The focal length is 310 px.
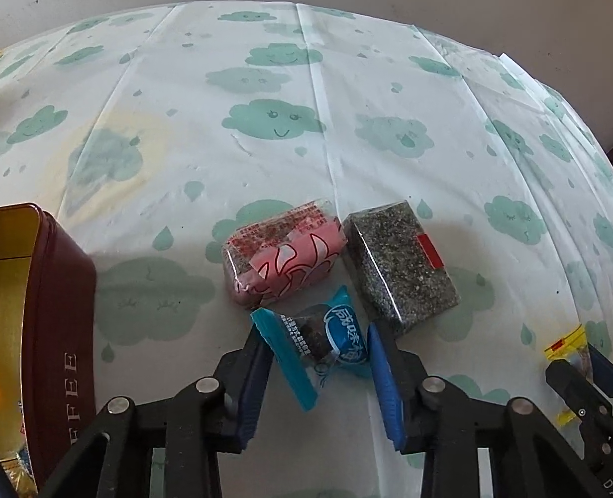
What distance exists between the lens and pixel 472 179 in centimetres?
20.2

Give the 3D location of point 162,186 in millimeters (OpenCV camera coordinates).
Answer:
(-81, -35, 157)

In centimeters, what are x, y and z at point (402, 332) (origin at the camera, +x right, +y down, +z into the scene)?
(4.0, 3.5, 12.0)

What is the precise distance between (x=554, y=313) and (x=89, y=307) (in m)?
0.280

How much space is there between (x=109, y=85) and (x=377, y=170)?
23.3 centimetres

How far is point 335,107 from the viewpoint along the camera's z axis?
0.211m

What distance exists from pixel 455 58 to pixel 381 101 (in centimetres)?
21.5

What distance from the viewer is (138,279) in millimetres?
132

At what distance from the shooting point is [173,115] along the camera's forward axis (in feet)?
0.606

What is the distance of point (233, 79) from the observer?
21.1cm

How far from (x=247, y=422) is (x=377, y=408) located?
0.236ft

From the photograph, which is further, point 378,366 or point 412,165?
point 412,165

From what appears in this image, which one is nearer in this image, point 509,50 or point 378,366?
point 378,366

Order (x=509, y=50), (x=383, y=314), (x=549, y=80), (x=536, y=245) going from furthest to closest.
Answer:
(x=549, y=80) > (x=509, y=50) > (x=536, y=245) > (x=383, y=314)

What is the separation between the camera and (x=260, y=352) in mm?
98

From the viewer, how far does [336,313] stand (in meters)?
0.117

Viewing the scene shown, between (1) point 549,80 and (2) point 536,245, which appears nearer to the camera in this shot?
(2) point 536,245

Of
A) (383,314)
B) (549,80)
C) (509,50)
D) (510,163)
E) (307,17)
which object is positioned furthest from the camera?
(549,80)

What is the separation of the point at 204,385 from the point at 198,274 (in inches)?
2.78

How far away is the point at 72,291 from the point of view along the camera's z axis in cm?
10.1

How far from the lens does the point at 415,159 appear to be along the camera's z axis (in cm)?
19.8

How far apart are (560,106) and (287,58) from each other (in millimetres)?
409

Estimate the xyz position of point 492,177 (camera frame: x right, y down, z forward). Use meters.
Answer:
(0.149, -0.057, 0.208)
